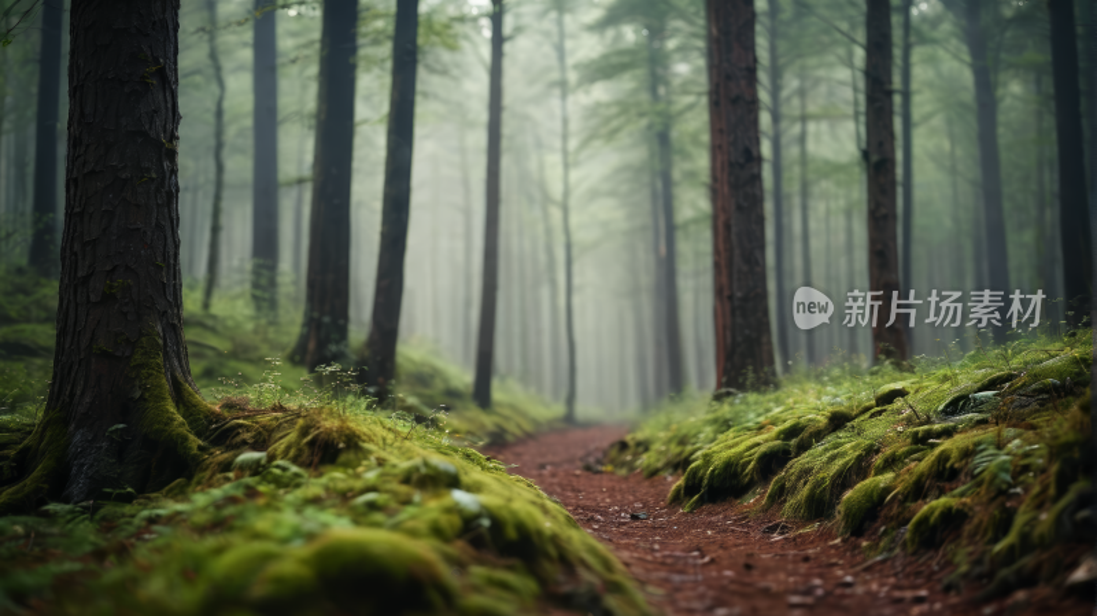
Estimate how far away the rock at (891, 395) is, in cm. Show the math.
Edges: (874, 400), (909, 391)
Actual size ≈ 33.8 cm
Size in pixels = √((909 - 874)² + (400 - 391)²) = 36 px
Focal length ≈ 610 px
Distance = focal length × actual size / size in pixels = 610 × 33.8 / 36 = 572.7 cm
